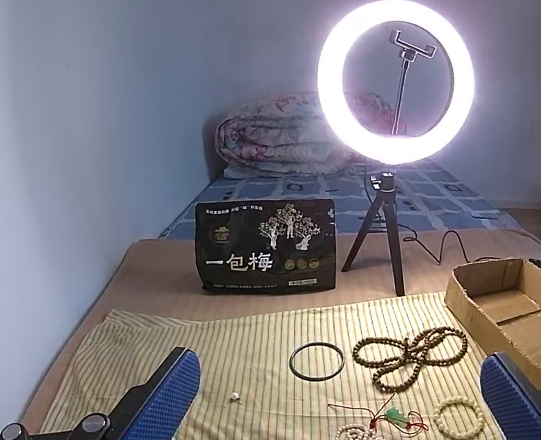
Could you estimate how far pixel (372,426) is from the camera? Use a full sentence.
Pixel (372,426) has a depth from the camera of 29.7 centimeters.
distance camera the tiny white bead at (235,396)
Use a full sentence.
The tiny white bead at (235,396) sits 35.8 centimeters from the camera.
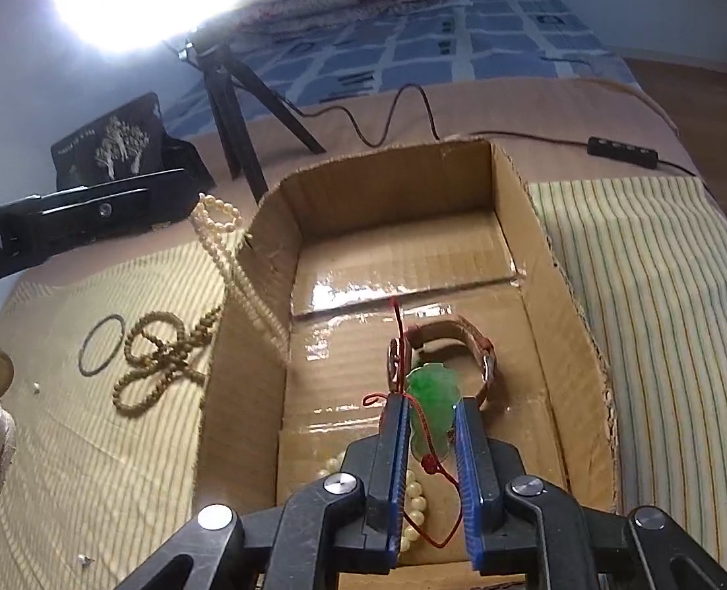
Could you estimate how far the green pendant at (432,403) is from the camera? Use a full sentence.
The green pendant at (432,403) has a depth from the camera of 13.0 centimeters.
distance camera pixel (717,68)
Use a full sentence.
Pixel (717,68) sits 101.3 centimeters from the camera.
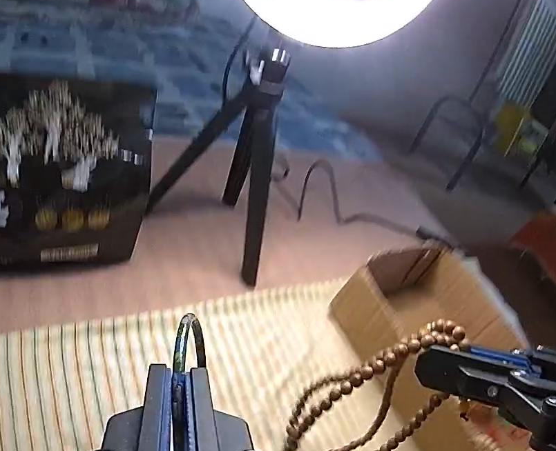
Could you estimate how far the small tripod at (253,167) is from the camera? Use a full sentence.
The small tripod at (253,167) has a depth from the camera of 35.7 centimeters.
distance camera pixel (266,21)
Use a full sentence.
Pixel (266,21) sits 27.2 centimeters from the camera.
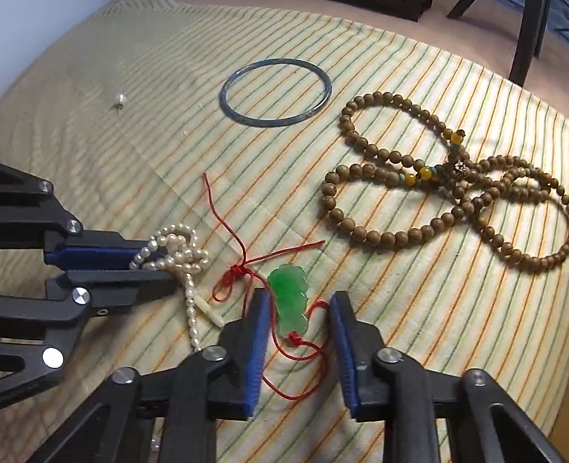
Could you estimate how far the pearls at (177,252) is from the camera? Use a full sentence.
The pearls at (177,252) has a depth from the camera of 13.2 centimeters.
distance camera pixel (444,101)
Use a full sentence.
Pixel (444,101) sits 16.2 centimeters from the camera.
